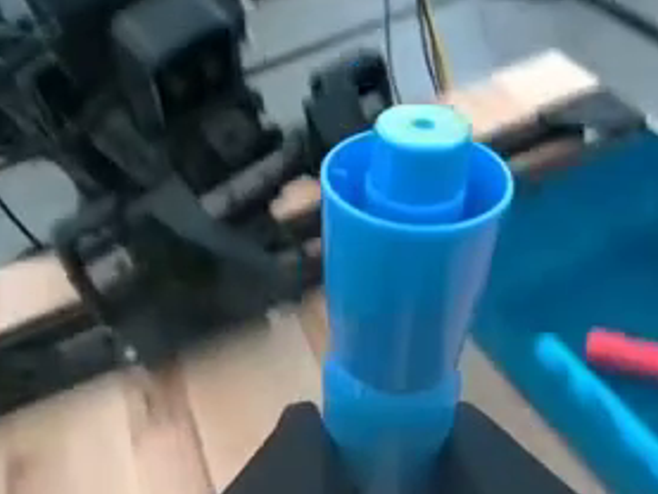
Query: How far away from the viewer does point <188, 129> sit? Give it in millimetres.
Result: 362 mm
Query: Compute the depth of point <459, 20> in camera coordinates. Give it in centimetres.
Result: 280.1 cm
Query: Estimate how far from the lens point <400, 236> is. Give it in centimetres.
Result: 7.4 cm
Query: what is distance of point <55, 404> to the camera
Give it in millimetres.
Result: 560 mm
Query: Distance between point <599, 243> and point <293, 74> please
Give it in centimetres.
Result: 220.6 cm
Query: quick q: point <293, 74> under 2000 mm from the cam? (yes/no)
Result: No
